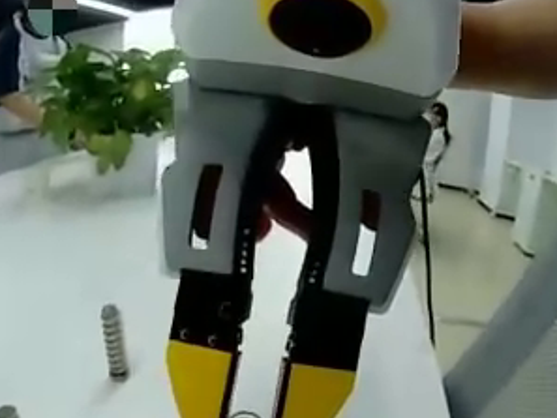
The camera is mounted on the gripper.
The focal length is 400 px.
I want to know how far point [282, 98] is from the camera.
A: 17.4 cm
B: 12.2 cm
B
I want to know how far point [406, 117] is from the camera.
A: 17.3 cm
B: 12.0 cm
B
I want to know how far point [473, 229] is from the camera.
A: 628.1 cm
B: 378.9 cm
B
